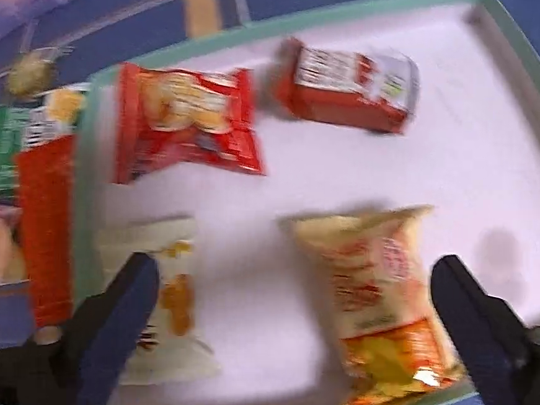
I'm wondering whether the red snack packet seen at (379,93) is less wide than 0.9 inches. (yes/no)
no
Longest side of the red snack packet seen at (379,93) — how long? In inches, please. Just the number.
3.2
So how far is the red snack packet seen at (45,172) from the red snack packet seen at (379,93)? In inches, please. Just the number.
8.5
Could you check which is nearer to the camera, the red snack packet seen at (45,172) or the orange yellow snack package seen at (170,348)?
orange yellow snack package
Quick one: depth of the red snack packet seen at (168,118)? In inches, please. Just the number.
7.3
